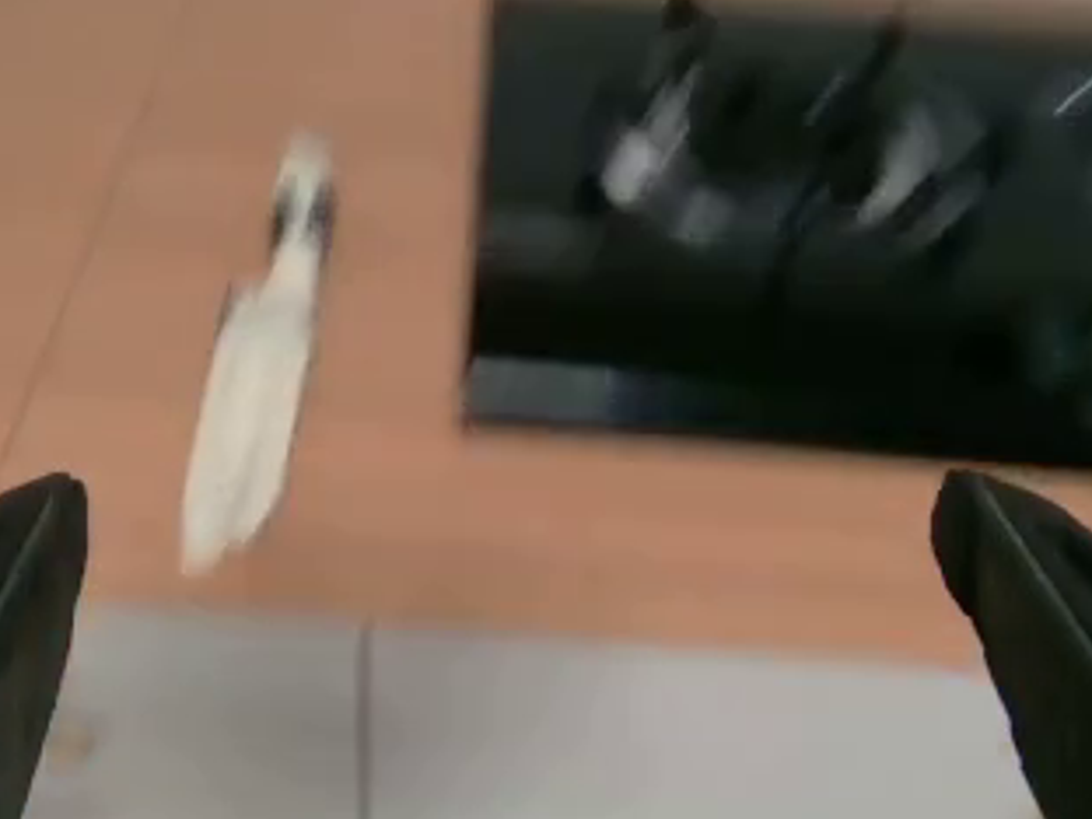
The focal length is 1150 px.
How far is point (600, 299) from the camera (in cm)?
55.7
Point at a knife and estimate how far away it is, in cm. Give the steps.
Position in the image: (253, 411)
Edge pixels: (214, 347), (310, 367)
Apparent size = sqrt((310 - 214)^2 + (367 - 347)^2) = 98 px
True size: about 4.5 cm
Depth = focal length * true size / apparent size = 1150 * 4.5 / 98 = 52.8 cm
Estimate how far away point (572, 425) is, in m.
0.510
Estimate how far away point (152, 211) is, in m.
0.577
